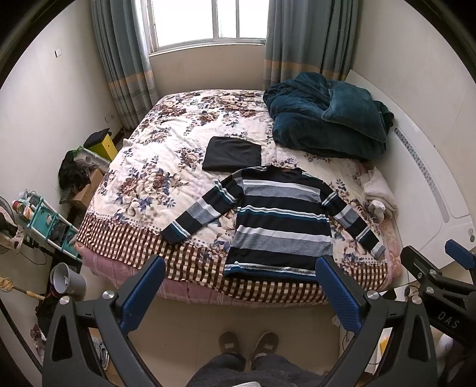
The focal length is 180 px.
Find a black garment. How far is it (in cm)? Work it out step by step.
Location: (227, 153)
Edge pixels: (206, 153), (260, 156)
Apparent size = √((260 - 206)² + (156 - 153)²) = 54 px
Real size ≈ 31.4 cm
Distance from the camera = focal length × real size / apparent size = 180 × 31.4 / 54 = 104.7 cm
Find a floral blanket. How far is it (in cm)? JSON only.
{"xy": [152, 180], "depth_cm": 91.4}
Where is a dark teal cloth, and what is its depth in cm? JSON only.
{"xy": [319, 116], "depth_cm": 88.1}
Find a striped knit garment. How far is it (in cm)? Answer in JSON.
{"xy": [283, 227], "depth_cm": 76.4}
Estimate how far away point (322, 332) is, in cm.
83.4
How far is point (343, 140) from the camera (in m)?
0.88
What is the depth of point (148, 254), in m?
0.69
